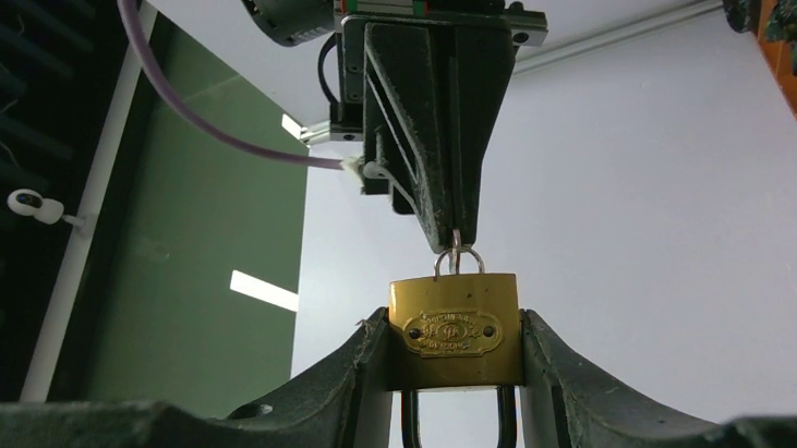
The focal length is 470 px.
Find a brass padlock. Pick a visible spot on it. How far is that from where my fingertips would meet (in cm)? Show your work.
Where the fingertips would meet: pixel (459, 323), depth ~ 14.9 cm
Brass padlock: pixel (456, 326), depth ~ 12.5 cm
Ahead = object depth - fingertip depth = 12.5 - 14.9 = -2.4 cm
Right of the fingertips ~ -0.1 cm
Down from the fingertips ~ -0.2 cm
Total distance = sqrt(ahead**2 + right**2 + down**2) = sqrt((-2.4)**2 + (-0.1)**2 + (-0.2)**2) = 2.4 cm
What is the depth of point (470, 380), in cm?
12.0
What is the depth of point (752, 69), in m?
0.733
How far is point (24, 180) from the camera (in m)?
2.818
